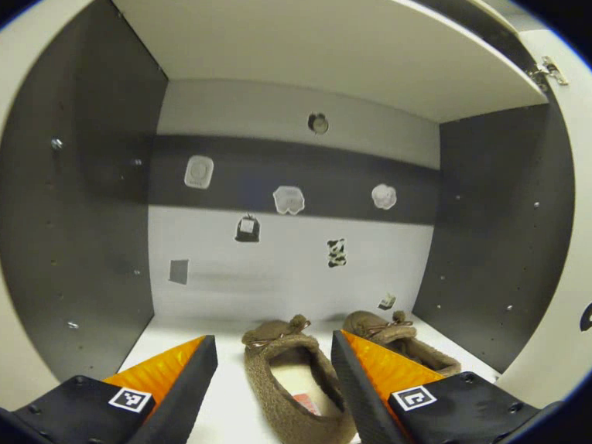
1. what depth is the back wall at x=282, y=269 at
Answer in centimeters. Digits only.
38.5
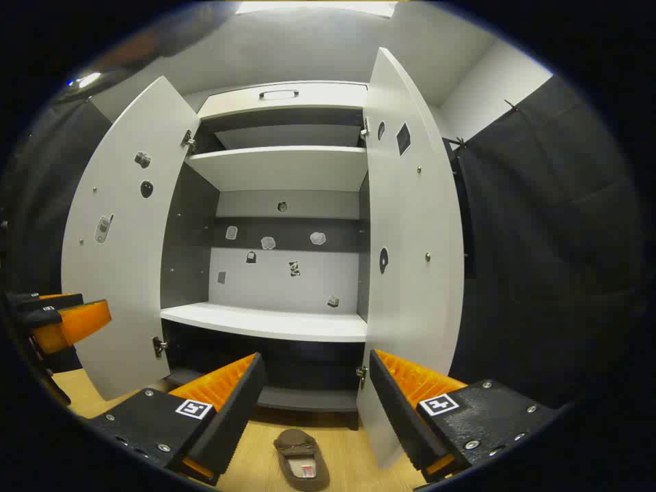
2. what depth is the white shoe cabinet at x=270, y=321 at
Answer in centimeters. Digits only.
46.4
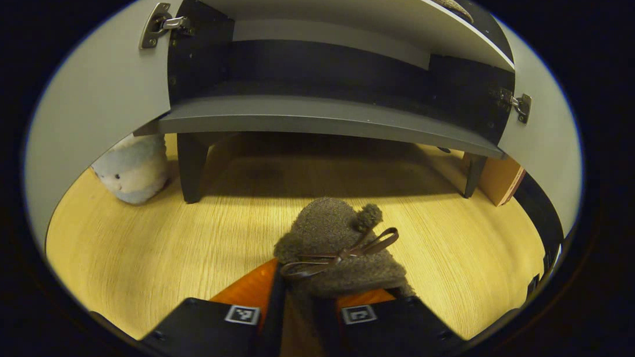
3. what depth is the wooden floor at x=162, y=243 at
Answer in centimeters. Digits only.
12.7
